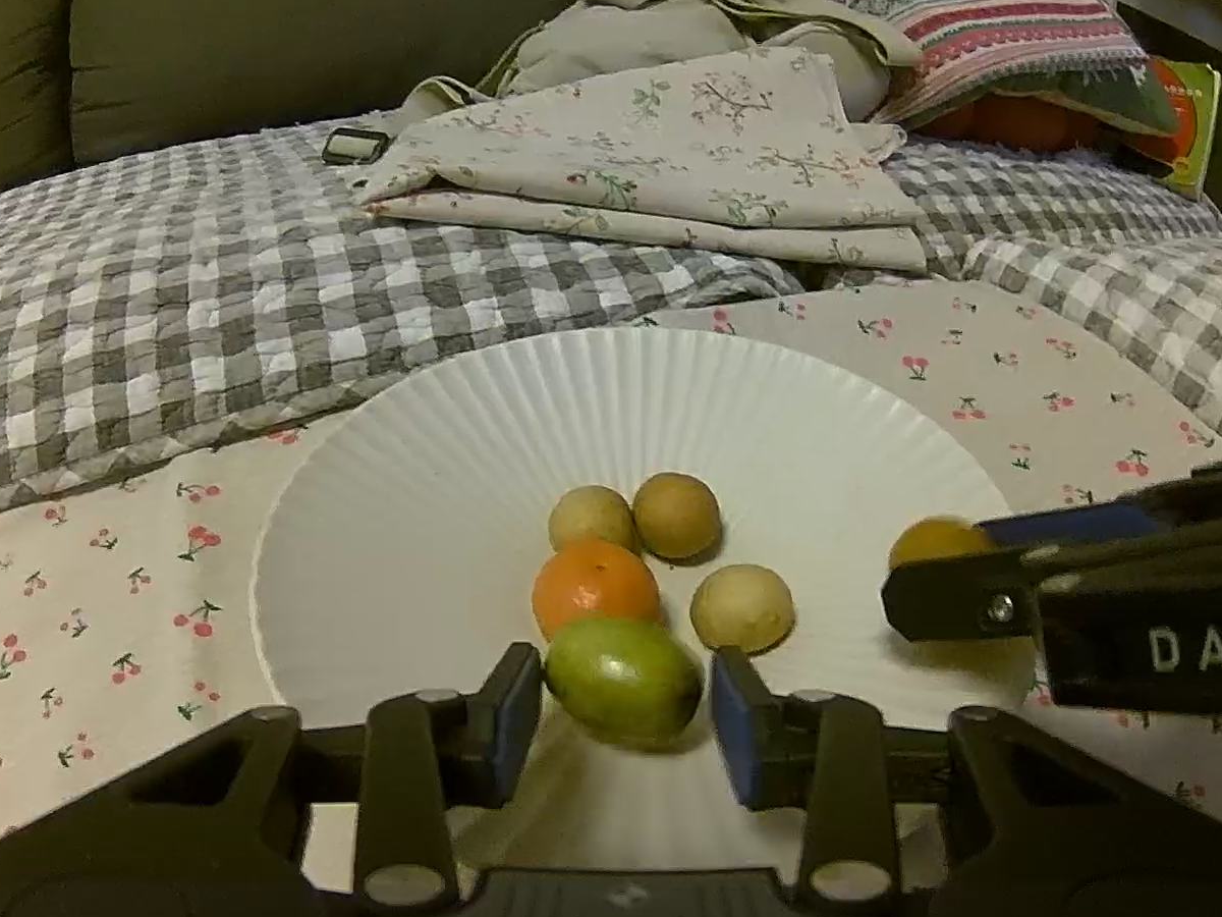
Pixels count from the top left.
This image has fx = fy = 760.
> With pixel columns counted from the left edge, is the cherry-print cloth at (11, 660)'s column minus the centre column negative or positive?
negative
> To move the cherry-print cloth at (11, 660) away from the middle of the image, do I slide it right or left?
left
